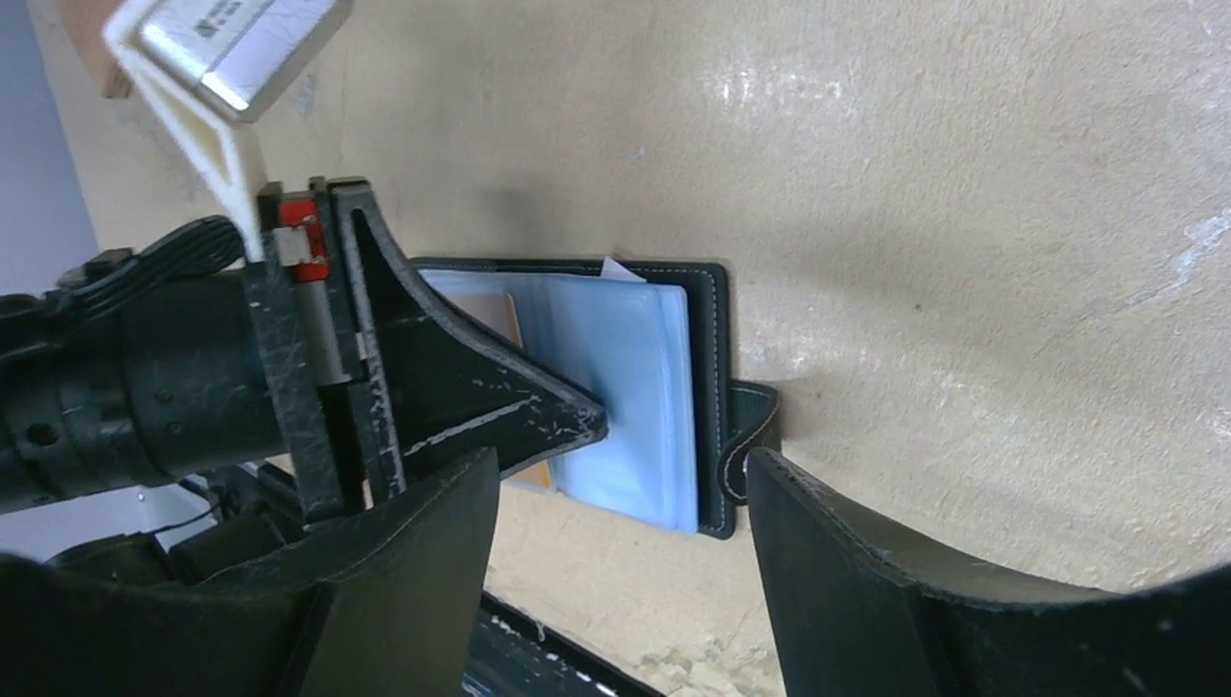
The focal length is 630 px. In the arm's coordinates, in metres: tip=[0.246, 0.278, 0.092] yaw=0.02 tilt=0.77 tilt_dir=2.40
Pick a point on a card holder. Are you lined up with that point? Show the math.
Card holder: at (732, 402)
Where the gripper would land, going straight down: (760, 374)
Error right in the image: about -0.008 m
Error up in the image: about -0.011 m
Image right, in the arm's axes = (cos(yaw), sin(yaw)) = (cos(0.02), sin(0.02)) = (1.000, 0.020)
Image up, in the arm's axes = (-sin(yaw), cos(yaw)) = (-0.020, 1.000)
Move = error right * image right + error up * image up = -0.008 * (1.000, 0.020) + (-0.011) * (-0.020, 1.000) = (-0.008, -0.011) m
New position = tip + move = (0.246, 0.278) + (-0.008, -0.011) = (0.238, 0.267) m
Length of the move = sqrt((-0.008)^2 + (-0.011)^2) = 0.014 m
Lined up (within 0.02 m)? 0.014 < 0.02, so yes
